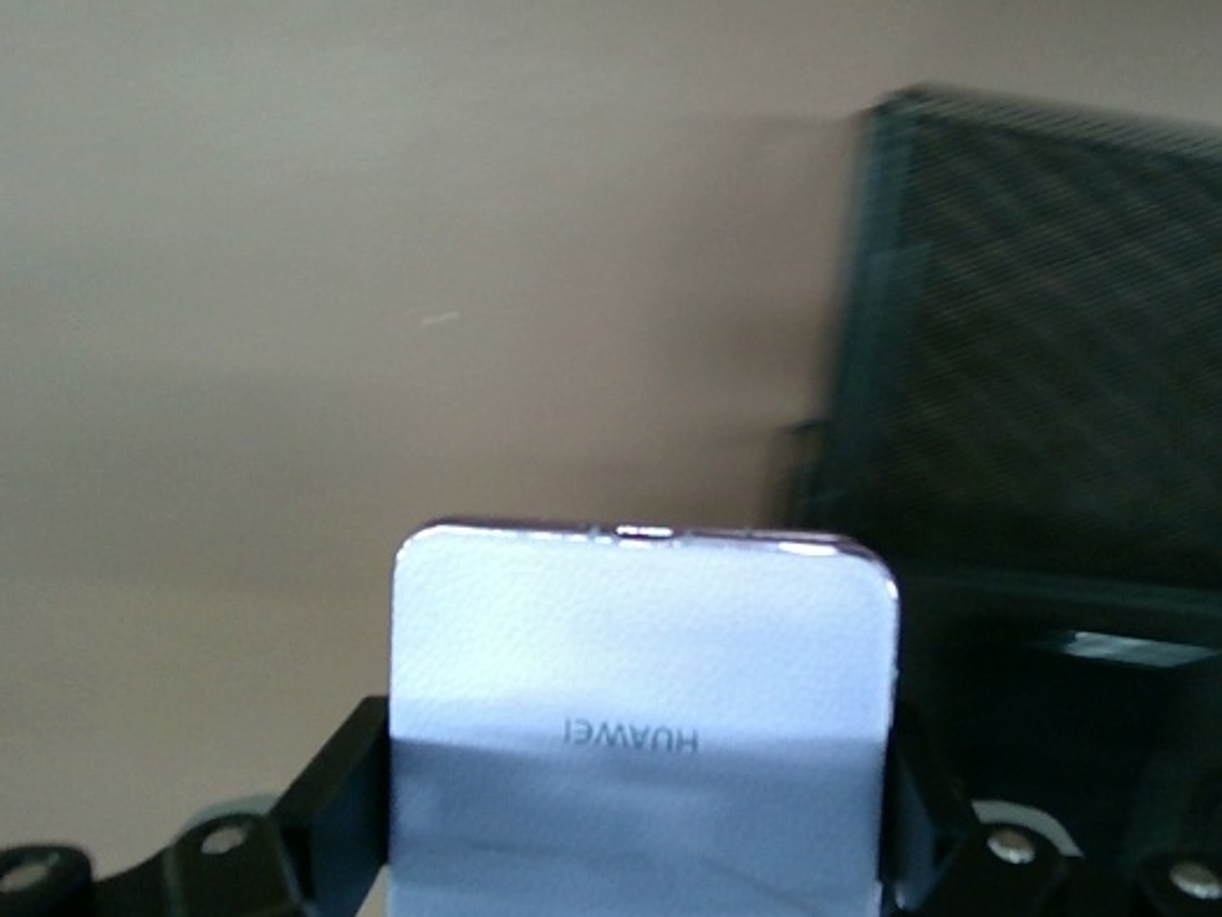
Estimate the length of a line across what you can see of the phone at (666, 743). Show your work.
Real span ~ 7.4 cm
Opposite edges: (391, 738), (883, 747)
Span in the image = sqrt((883 - 391)**2 + (747 - 738)**2) = 492 px
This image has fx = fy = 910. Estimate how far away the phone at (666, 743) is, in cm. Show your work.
Depth = focal length * real span / span in the image = 910 * 7.4 / 492 = 13.7 cm
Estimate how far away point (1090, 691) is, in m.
0.418
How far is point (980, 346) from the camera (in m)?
0.388
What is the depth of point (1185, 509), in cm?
40.4
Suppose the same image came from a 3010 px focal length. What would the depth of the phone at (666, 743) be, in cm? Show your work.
Depth = focal length * real span / span in the image = 3010 * 7.4 / 492 = 45.3 cm
